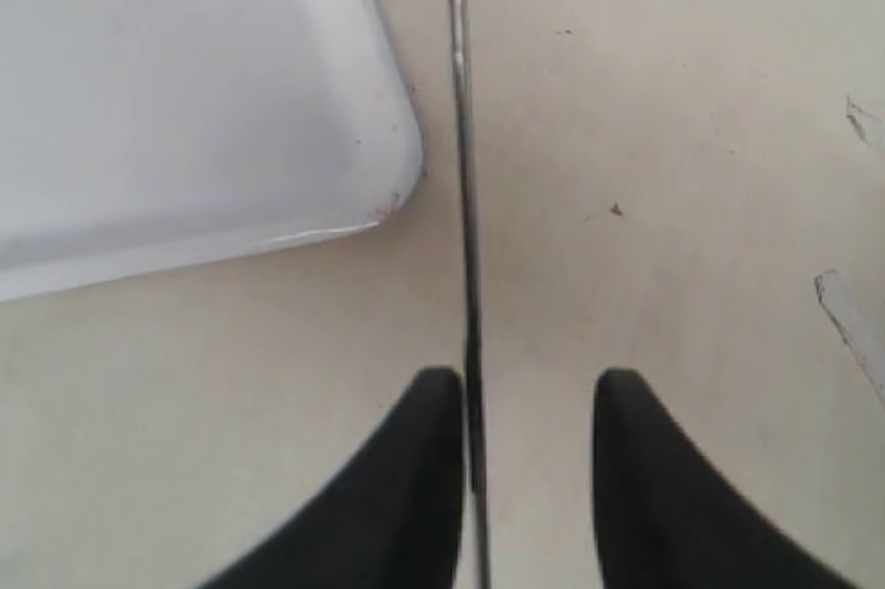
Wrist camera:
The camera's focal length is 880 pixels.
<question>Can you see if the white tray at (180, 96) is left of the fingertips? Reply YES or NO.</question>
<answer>YES</answer>
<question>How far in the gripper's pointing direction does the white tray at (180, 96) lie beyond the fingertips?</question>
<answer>That'd be 13.0cm.</answer>
